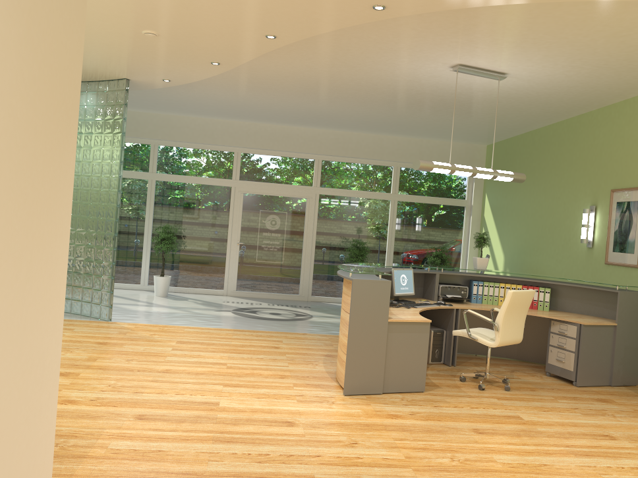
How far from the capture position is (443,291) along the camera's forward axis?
7415 millimetres

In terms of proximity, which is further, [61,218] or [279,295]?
[279,295]

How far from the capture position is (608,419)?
5279 mm

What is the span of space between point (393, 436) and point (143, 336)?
3957mm

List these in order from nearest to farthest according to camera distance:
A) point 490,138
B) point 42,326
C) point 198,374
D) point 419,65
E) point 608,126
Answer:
point 42,326
point 198,374
point 419,65
point 608,126
point 490,138

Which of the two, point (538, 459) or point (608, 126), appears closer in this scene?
point (538, 459)

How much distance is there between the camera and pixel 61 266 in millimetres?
2864

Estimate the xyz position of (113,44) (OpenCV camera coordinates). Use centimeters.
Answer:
(-226, -214, 639)

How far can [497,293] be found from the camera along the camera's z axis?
293 inches

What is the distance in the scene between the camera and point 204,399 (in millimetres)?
4939

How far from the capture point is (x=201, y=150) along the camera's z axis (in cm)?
1167

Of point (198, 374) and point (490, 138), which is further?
point (490, 138)

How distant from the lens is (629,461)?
4283mm

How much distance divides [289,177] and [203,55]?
214 inches

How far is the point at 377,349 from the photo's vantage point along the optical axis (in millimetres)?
5467

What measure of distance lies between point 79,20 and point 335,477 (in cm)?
293

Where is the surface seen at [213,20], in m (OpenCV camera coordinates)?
(-0.97, -2.02, 5.36)

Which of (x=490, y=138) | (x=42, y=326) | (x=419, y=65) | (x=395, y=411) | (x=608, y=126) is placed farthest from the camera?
(x=490, y=138)

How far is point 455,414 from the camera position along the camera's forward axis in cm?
508

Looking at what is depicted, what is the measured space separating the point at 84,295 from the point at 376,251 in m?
5.93

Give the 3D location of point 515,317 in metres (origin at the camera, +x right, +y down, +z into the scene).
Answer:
(2.01, 0.80, 6.00)

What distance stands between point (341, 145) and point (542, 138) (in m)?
3.87

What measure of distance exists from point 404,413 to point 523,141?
7032 millimetres
